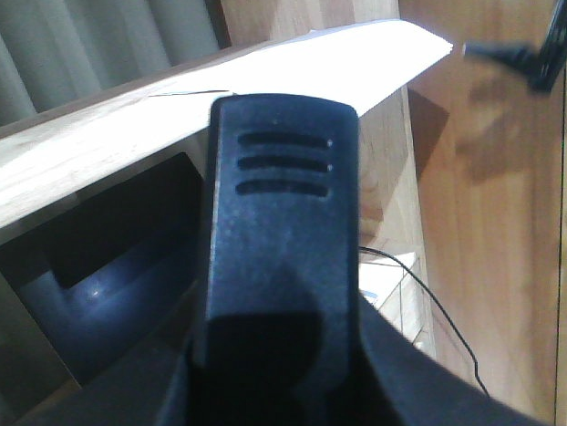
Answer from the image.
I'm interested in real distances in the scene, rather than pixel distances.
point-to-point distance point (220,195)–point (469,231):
73.3 centimetres.
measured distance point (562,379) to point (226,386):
93.2 centimetres.
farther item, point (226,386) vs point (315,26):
Point (315,26).
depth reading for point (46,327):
55.0 centimetres.
